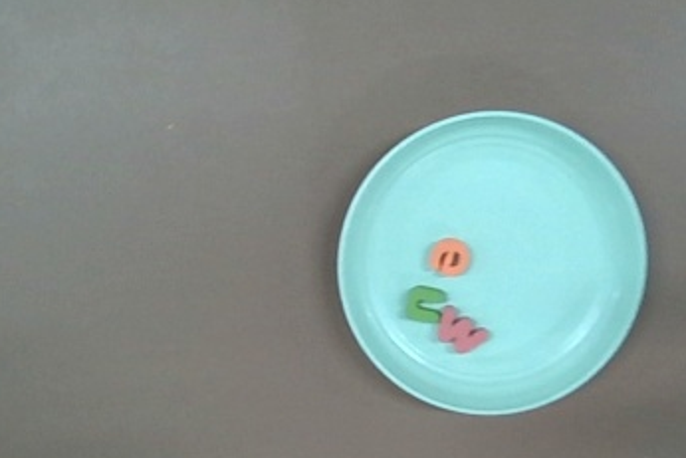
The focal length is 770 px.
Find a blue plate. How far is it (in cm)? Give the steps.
Location: (510, 183)
Edge pixels: (338, 262), (645, 262)
Apparent size = 645 - 338 = 307 px
Actual size ≈ 19.8 cm
Distance = focal length · actual size / apparent size = 770 · 19.8 / 307 = 49.7 cm
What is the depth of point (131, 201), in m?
0.514
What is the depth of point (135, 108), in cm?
49.9
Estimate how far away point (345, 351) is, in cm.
53.8
